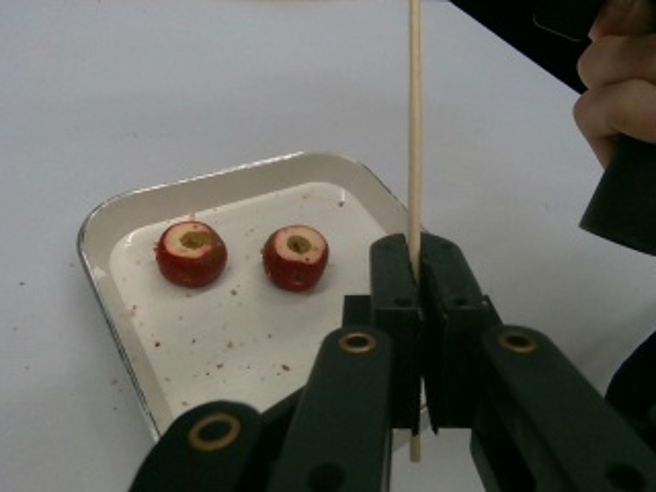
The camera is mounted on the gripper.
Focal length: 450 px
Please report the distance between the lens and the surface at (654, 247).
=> 121 mm
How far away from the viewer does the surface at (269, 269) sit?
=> 202 mm
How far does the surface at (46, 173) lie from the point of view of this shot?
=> 237 mm
